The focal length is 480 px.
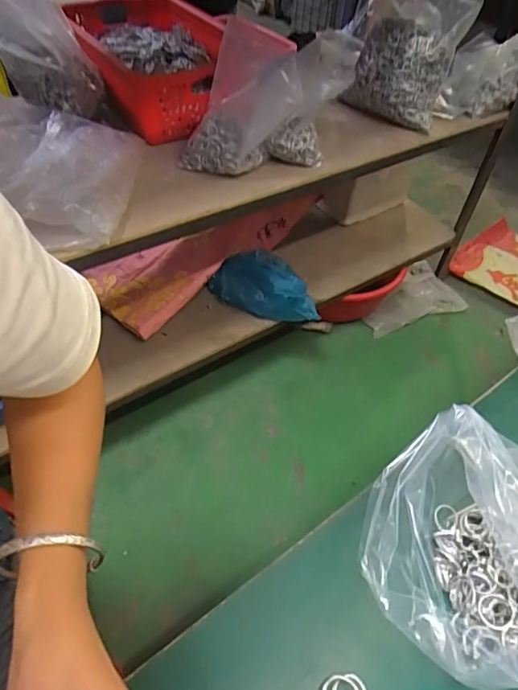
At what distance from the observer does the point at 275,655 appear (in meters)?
0.303

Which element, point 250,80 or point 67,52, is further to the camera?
point 67,52

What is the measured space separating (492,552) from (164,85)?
2.997 feet

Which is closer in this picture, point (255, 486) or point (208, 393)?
point (255, 486)

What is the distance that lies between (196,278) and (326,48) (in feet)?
2.211

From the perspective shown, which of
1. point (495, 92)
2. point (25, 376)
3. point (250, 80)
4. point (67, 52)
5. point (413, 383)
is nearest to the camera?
point (25, 376)

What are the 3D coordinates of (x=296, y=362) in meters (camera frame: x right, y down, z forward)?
(0.108, 0.050, 1.380)

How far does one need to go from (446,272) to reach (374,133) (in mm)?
686

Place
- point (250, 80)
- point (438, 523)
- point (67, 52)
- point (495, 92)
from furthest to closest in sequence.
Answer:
point (495, 92)
point (67, 52)
point (250, 80)
point (438, 523)

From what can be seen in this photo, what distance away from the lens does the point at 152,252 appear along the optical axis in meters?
1.257

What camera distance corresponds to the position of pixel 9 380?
271mm

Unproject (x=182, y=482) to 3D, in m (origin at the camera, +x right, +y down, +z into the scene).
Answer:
(-0.182, 0.325, 1.127)

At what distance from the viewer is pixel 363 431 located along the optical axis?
4.008 feet

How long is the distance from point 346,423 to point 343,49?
3.046 feet

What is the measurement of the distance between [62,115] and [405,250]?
3.003ft

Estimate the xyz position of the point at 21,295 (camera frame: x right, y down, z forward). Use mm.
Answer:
(-121, -25, 243)

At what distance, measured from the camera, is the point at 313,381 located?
1.343 metres

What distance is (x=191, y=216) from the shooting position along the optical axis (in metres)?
0.802

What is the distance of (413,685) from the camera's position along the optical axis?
30.2cm

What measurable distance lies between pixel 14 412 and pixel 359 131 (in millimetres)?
925

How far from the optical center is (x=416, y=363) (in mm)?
1343

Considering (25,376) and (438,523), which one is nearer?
(25,376)

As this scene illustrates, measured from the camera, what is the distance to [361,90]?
101.2 cm
